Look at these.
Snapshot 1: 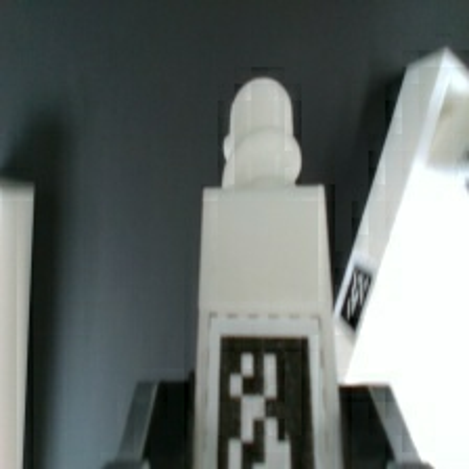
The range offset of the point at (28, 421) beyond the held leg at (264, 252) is 11 cm.
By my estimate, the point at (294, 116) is 19 cm from the camera.
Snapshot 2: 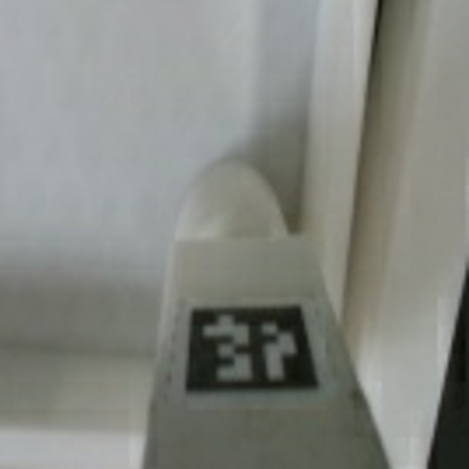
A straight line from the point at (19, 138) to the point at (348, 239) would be 9 cm long.
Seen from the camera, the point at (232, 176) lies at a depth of 15 cm.
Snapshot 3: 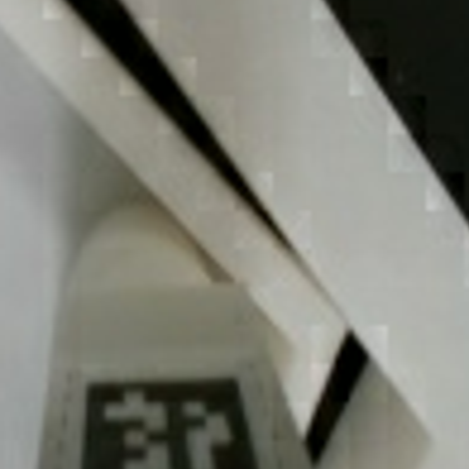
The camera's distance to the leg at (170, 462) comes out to 8 cm.
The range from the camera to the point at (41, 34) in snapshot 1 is 17 cm.
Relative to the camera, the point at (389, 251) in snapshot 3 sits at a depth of 14 cm.
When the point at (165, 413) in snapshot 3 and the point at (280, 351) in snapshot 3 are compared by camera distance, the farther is the point at (280, 351) in snapshot 3.
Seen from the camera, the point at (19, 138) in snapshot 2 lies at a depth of 15 cm.
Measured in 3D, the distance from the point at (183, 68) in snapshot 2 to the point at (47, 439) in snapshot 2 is 7 cm.
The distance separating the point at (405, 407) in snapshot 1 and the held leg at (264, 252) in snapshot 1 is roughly 17 cm.
